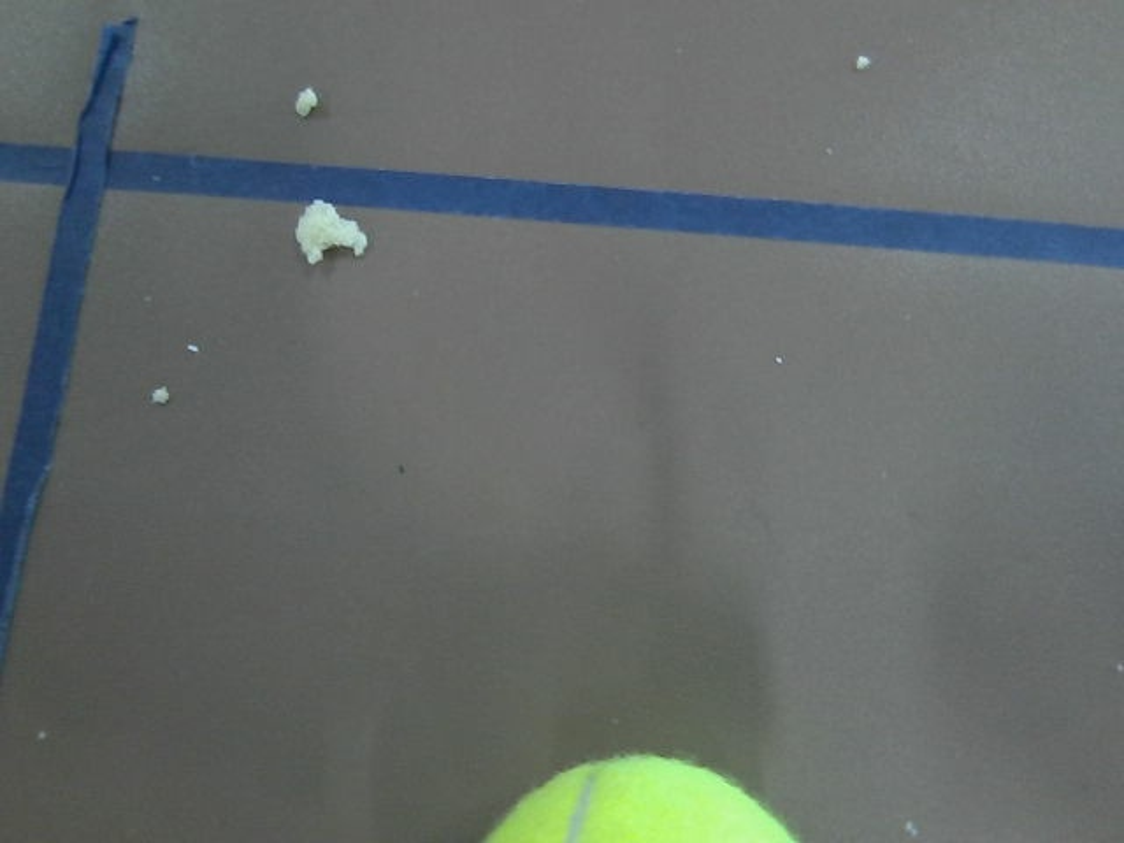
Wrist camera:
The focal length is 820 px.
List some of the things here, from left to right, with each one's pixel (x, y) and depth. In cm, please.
- blue tape strip: [18, 164], 20.1 cm
- blue tape strip: [30, 461], 19.0 cm
- blue tape strip: [134, 171], 20.0 cm
- white crumb: [308, 100], 20.1 cm
- white crumb: [320, 227], 19.6 cm

